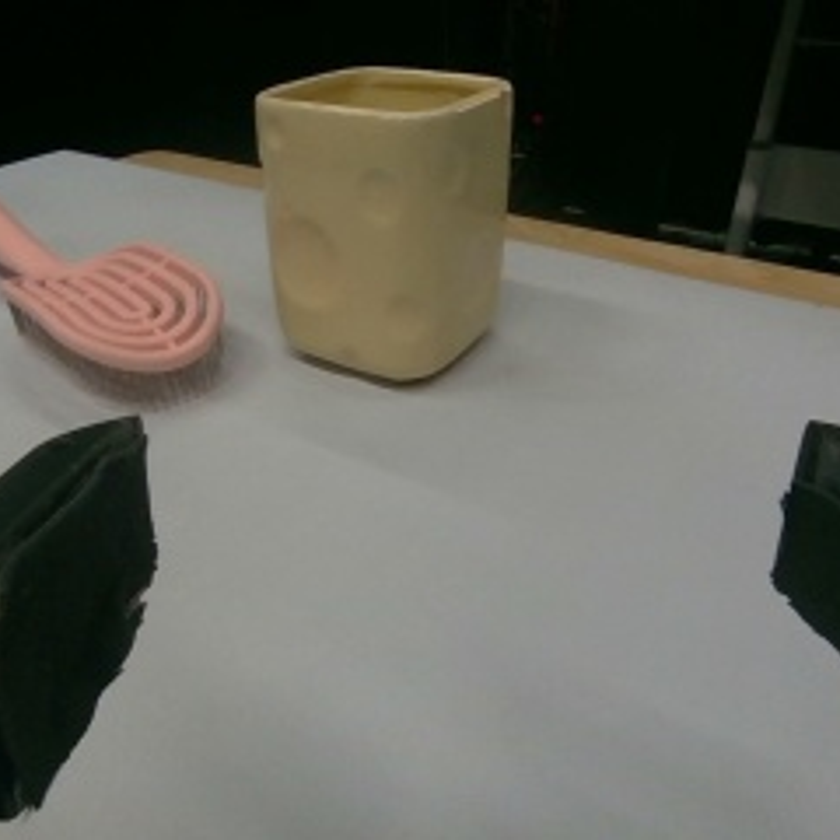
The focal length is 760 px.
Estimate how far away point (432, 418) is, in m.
0.30
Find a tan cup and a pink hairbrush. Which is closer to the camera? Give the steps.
Tan cup: at (386, 138), depth ≈ 26.0 cm
Pink hairbrush: at (124, 309), depth ≈ 31.9 cm
Depths: 26.0 < 31.9
Closer: tan cup
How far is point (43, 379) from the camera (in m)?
0.33
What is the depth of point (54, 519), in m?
0.07
